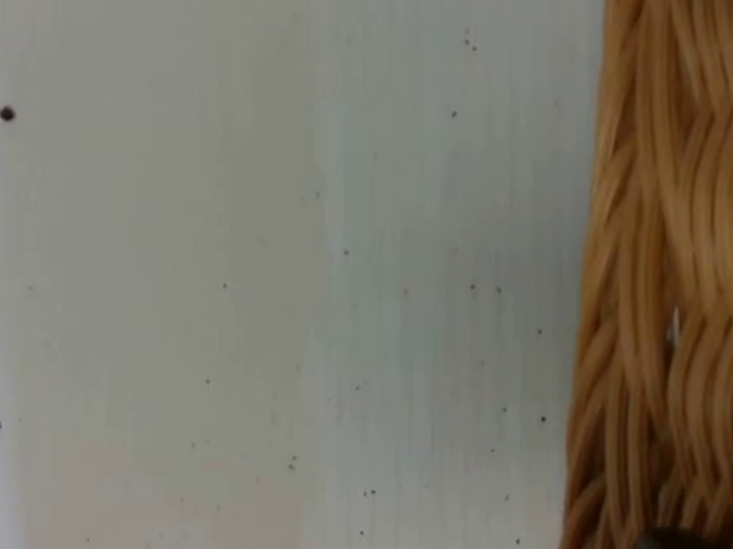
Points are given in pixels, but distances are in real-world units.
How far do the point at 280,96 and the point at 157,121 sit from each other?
0.024m

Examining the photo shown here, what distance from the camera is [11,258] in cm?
16.5

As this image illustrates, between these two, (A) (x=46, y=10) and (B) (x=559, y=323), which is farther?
(B) (x=559, y=323)

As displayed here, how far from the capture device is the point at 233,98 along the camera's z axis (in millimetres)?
181

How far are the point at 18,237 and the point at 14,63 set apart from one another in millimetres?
29

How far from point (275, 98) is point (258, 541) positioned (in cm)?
8.6

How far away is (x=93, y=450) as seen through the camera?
0.566ft

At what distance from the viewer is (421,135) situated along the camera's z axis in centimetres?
19.2

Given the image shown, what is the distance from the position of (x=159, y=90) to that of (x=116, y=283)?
0.116 ft

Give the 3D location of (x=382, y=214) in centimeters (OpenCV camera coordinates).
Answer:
(0.3, -1.2, 19.0)

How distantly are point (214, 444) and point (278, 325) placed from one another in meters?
0.026

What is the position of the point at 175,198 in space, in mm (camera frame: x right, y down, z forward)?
(-35, -14, 177)

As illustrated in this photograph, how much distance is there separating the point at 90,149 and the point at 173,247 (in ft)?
0.072

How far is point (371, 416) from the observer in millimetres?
192

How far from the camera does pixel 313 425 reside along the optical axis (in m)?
0.190

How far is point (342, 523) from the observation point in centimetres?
19.2

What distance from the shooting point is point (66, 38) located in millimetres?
167

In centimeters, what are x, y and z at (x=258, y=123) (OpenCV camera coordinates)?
(-2.0, -2.8, 18.3)

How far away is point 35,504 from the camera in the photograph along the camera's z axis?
0.553 feet
